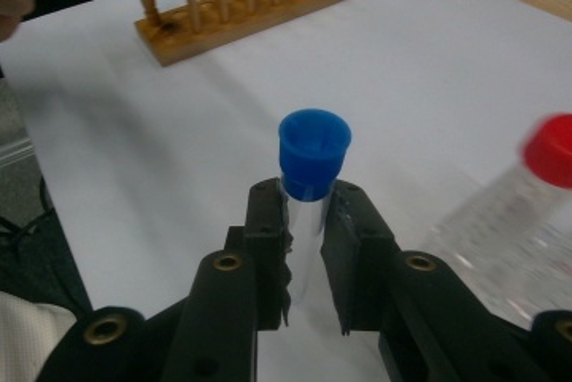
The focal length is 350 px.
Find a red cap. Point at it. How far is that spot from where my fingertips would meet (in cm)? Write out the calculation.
Where the fingertips would meet: at (296, 210), depth ≈ 11.2 cm
Red cap: at (566, 147), depth ≈ 9.2 cm
Ahead = object depth - fingertip depth = 9.2 - 11.2 = -2.0 cm
Right of the fingertips ≈ 7.1 cm
Down from the fingertips ≈ -1.8 cm
Total distance = sqrt(ahead^2 + right^2 + down^2) = sqrt((-2.0)^2 + 7.1^2 + (-1.8)^2) = 7.6 cm
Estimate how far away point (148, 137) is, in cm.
27.4
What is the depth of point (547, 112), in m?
0.279
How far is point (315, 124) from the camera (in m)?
0.066
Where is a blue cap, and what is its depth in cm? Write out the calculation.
Pixel: (315, 136)
Edges: (280, 155), (343, 155)
Span in pixels = 343 - 280 = 63 px
Physical span ≈ 1.2 cm
Depth = focal length * physical span / span in pixels = 350 * 1.2 / 63 = 6.7 cm
